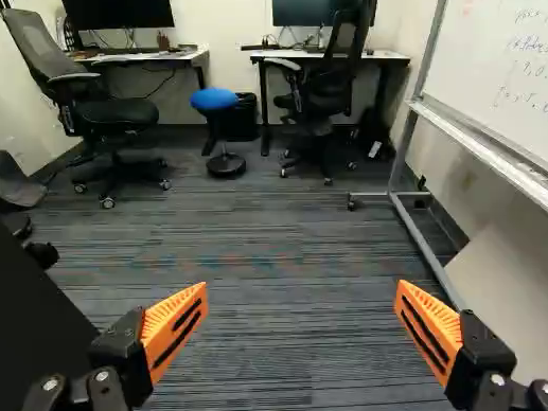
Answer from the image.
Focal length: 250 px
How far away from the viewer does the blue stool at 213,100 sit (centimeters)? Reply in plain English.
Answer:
About 175.9 centimeters.
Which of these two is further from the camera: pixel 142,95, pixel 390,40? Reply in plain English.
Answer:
Pixel 142,95, I'd say.
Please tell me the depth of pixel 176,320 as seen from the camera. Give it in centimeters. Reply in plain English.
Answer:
Estimated at 14.7 centimeters.
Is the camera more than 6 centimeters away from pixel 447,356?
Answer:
Yes.
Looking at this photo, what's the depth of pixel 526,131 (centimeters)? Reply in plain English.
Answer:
I'd say 68.4 centimeters.
